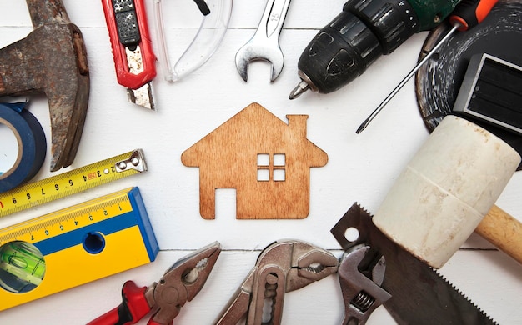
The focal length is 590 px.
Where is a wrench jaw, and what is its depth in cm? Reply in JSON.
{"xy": [259, 55], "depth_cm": 38.1}
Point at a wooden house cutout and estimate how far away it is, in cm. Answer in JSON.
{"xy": [258, 165], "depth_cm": 38.8}
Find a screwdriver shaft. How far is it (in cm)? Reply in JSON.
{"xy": [406, 79], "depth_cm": 37.3}
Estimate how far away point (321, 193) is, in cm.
39.4
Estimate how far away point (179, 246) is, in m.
0.394
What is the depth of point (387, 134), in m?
0.392
